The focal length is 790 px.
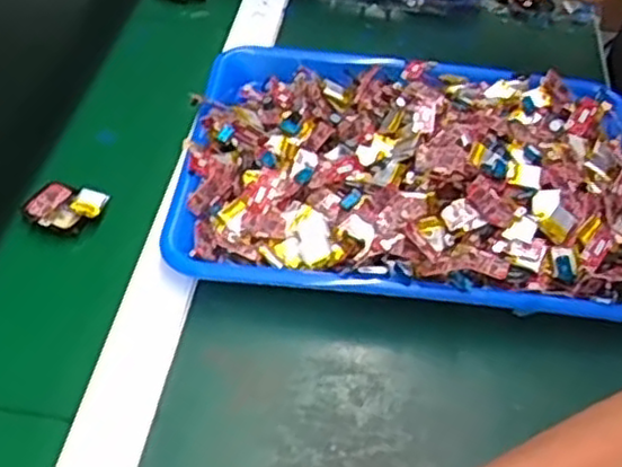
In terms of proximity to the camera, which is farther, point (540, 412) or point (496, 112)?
point (496, 112)

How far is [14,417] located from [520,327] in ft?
0.971

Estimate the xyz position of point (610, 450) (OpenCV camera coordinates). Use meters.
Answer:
(0.140, 0.102, 0.364)

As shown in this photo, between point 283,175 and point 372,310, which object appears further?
point 283,175

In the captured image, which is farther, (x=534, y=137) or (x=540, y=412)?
(x=534, y=137)

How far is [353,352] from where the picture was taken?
47.4cm

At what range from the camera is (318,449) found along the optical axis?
434 mm

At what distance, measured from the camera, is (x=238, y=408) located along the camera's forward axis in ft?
1.460

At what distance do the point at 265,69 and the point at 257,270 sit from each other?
0.224 meters

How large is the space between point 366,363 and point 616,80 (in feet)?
1.652

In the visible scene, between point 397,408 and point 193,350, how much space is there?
12.3cm

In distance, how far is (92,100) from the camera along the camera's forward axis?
65.3cm

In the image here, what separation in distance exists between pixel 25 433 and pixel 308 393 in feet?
0.512

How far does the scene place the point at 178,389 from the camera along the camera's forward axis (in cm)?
44.5

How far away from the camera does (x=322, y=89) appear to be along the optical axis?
583 mm

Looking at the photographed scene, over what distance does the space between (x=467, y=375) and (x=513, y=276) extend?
67 millimetres

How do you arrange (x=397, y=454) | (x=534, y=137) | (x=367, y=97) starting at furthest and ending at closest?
(x=367, y=97), (x=534, y=137), (x=397, y=454)

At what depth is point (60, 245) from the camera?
533 mm

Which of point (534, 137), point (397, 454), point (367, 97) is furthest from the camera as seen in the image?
point (367, 97)

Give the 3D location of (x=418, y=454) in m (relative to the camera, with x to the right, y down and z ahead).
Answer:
(0.059, 0.121, 0.432)

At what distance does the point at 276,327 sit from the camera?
1.566 ft

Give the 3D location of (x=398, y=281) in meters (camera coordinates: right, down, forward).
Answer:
(0.053, 0.029, 0.478)

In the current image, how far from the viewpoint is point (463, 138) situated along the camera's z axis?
1.769 ft
